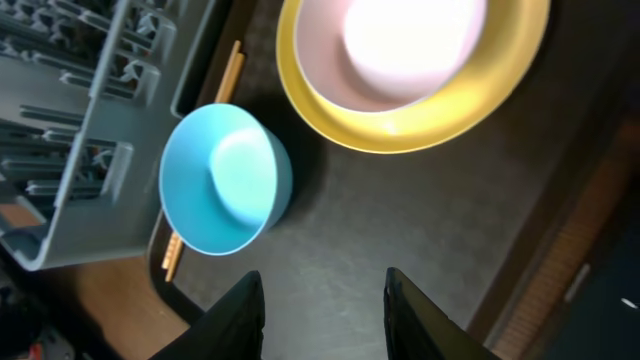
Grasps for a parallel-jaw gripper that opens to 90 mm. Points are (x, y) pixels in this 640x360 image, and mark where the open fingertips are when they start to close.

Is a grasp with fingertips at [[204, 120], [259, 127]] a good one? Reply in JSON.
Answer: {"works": false, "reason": "finger_hits_object"}

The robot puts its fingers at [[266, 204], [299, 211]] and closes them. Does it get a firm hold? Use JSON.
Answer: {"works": true}

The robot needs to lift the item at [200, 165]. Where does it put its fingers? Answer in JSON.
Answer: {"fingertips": [[259, 155], [310, 142]]}

